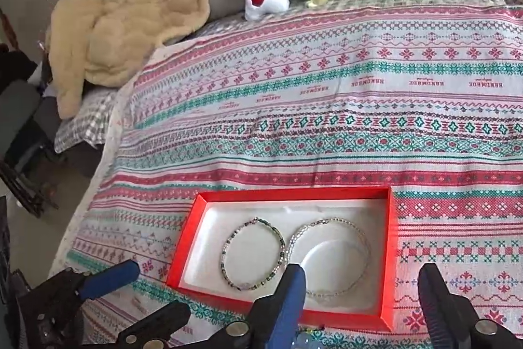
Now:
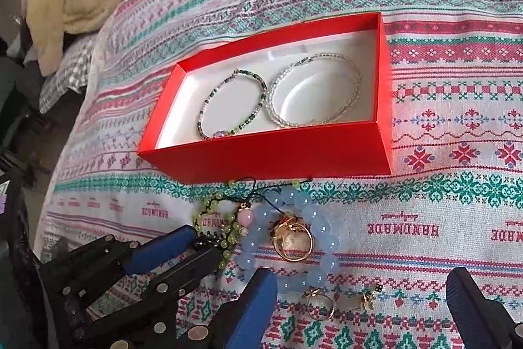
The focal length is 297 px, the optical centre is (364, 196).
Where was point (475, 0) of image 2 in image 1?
[482, 140]
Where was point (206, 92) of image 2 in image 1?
[227, 230]
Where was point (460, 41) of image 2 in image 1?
[463, 195]
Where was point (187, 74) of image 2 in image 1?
[208, 205]
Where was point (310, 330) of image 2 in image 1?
out of view
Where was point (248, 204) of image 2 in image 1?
hidden
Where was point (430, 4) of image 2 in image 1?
[438, 150]
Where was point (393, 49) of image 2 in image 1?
[400, 202]
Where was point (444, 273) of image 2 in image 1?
out of view
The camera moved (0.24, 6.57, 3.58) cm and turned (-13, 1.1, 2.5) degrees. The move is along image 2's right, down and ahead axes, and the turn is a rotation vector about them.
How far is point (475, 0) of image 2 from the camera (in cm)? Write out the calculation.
Match in image 1: (482, 140)
Lens distortion: too large to triangulate
Depth by eye ≈ 22.6 cm
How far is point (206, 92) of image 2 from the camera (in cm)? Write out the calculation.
Match in image 1: (227, 230)
Lens distortion: too large to triangulate
Depth by eye ≈ 20.8 cm
